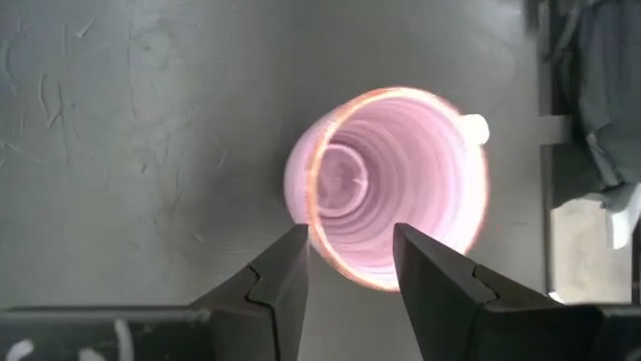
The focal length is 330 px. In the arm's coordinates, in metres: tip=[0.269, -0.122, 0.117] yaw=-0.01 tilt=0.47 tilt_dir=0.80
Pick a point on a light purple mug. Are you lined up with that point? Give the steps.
Light purple mug: pixel (386, 168)
Spot straight below the gripper: (277, 208)
Error right in the image ~ 0.056 m
Error up in the image ~ 0.027 m
Image right, in the arm's axes = (cos(yaw), sin(yaw)) = (cos(-0.01), sin(-0.01)) = (1.000, -0.010)
Image up, in the arm's axes = (-sin(yaw), cos(yaw)) = (0.010, 1.000)
Move = error right * image right + error up * image up = 0.056 * (1.000, -0.010) + 0.027 * (0.010, 1.000) = (0.056, 0.026) m
New position = tip + move = (0.269, -0.122) + (0.056, 0.026) = (0.325, -0.096) m
Length of the move = sqrt(0.056**2 + 0.026**2) = 0.062 m
Lined up (within 0.02 m)? 0.062 >= 0.02, so no
